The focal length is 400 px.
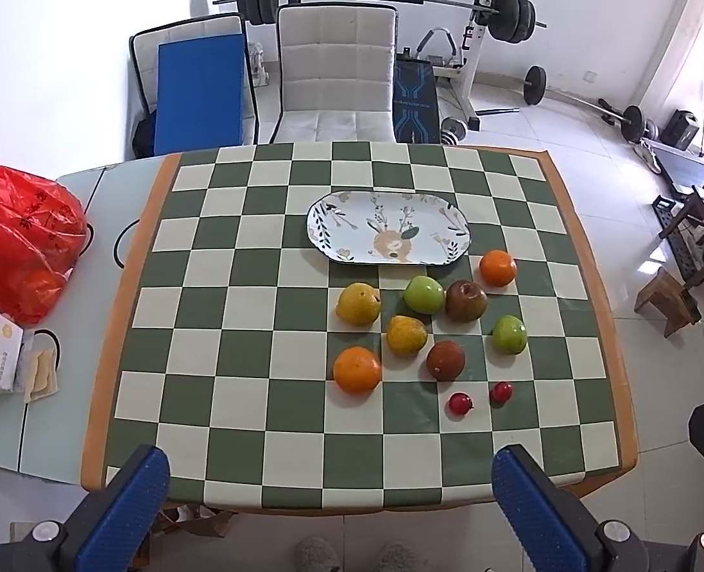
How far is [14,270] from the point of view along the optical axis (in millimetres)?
489

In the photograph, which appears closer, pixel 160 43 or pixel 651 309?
pixel 160 43

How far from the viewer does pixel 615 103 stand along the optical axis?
91.39 inches

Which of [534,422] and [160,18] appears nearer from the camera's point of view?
[534,422]

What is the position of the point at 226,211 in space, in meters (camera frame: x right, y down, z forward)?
(-0.226, -0.139, 0.683)

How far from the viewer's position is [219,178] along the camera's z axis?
28.65 inches

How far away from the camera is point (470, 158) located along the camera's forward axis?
79.2cm

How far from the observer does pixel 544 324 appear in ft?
1.955

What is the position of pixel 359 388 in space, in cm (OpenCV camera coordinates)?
(1.1, 13.2, 50.0)

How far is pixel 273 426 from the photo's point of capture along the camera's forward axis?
494 mm

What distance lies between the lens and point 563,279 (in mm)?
646

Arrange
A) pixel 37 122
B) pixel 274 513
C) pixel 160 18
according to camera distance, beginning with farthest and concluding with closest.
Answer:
pixel 160 18, pixel 37 122, pixel 274 513

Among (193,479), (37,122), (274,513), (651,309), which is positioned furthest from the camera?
(651,309)

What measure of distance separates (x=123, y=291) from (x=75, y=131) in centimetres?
60.0

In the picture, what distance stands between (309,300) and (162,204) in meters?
0.367

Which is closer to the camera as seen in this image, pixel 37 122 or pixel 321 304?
pixel 321 304

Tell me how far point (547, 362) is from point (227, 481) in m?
0.507

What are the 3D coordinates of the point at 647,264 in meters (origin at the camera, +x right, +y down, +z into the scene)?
(1.560, -0.167, 1.652)

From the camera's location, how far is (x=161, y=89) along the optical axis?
1056 millimetres

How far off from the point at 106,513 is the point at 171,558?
1.242m

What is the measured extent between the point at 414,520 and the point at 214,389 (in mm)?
844

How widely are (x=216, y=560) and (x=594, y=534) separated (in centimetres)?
123.4

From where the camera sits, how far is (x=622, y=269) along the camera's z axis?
1.611 m
